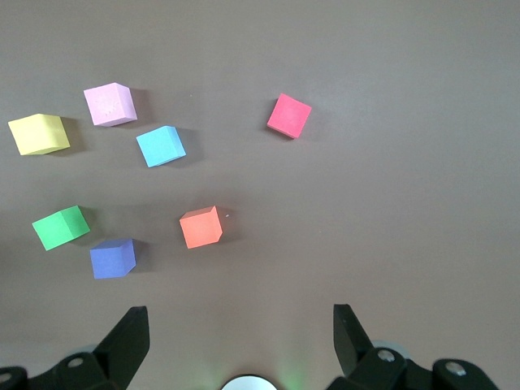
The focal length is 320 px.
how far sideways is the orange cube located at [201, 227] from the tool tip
Left 10.0 centimeters
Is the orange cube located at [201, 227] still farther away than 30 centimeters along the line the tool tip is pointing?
Yep
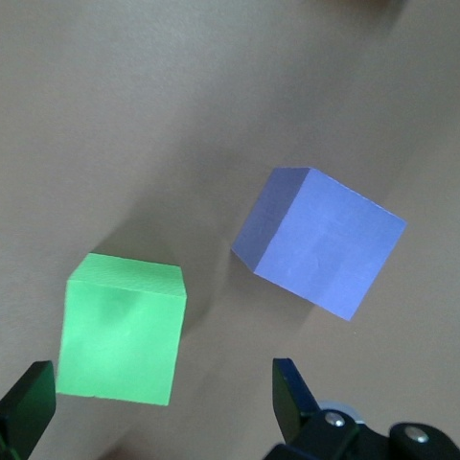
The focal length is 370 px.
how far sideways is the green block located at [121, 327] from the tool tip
Left 2.2 centimeters
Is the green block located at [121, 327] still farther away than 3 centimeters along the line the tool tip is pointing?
Nope
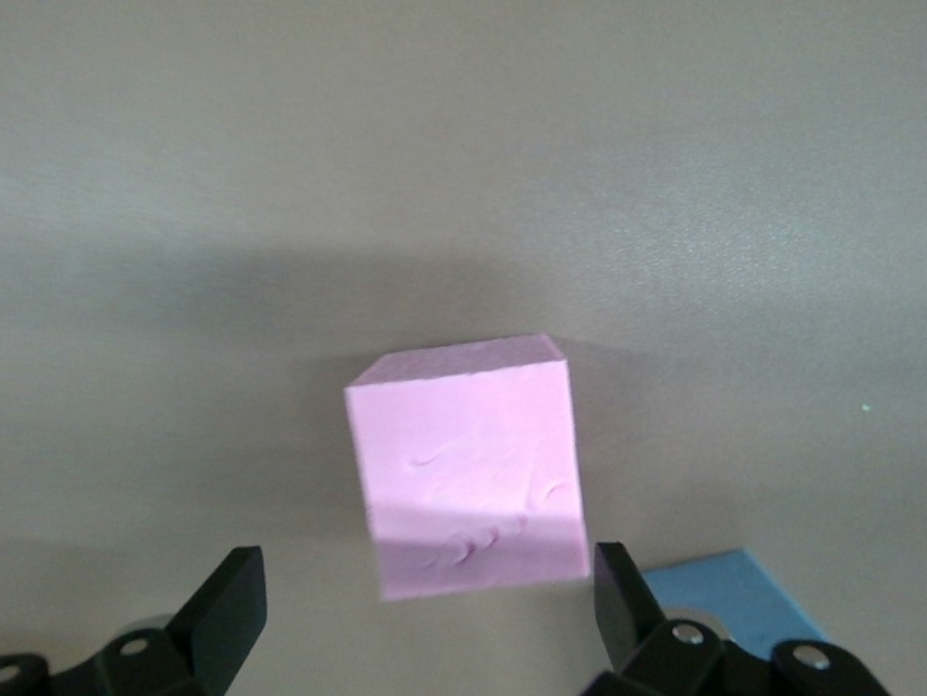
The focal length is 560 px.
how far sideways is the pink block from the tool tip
Right 1.1 centimeters
